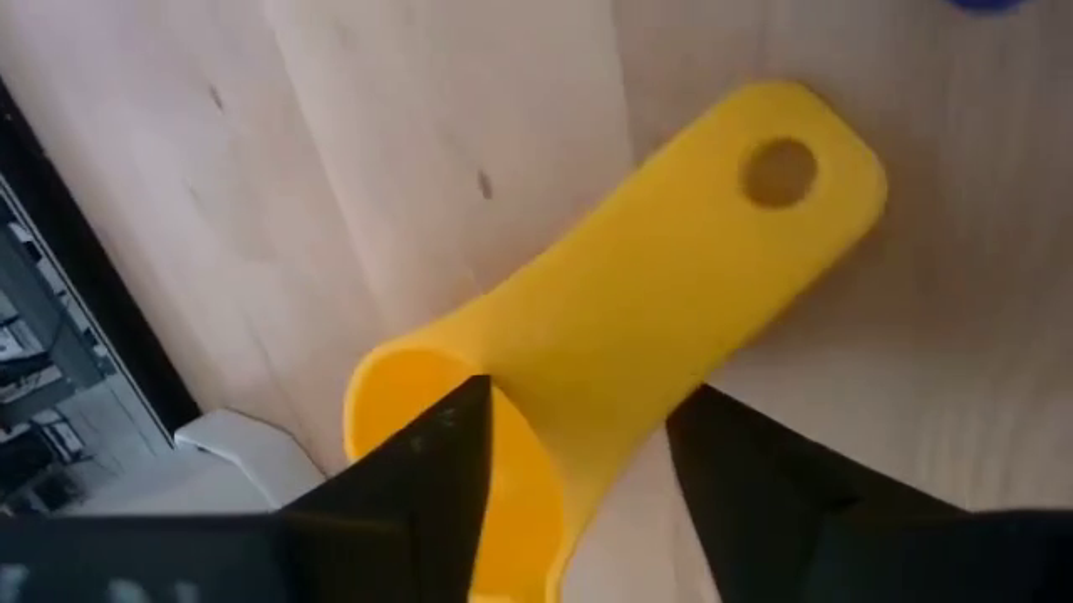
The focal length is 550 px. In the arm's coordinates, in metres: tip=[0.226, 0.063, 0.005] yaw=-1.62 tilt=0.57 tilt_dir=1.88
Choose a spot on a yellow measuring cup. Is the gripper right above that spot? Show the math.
Yellow measuring cup: at (637, 319)
Where the gripper would land: (591, 401)
Error right in the picture ≈ 0.010 m
Error up in the picture ≈ 0.026 m
Picture right, in the arm's axes = (cos(yaw), sin(yaw)) = (cos(-1.62), sin(-1.62)) = (-0.049, -0.999)
Picture up, in the arm's axes = (-sin(yaw), cos(yaw)) = (0.999, -0.049)
Move = error right * picture right + error up * picture up = 0.010 * (-0.049, -0.999) + 0.026 * (0.999, -0.049) = (0.025, -0.011) m
Goal = tip + move = (0.226, 0.063) + (0.025, -0.011) = (0.251, 0.052) m
Length of the move = sqrt(0.025^2 + (-0.011)^2) = 0.027 m
Lined up (within 0.02 m)? 0.027 >= 0.02, so no
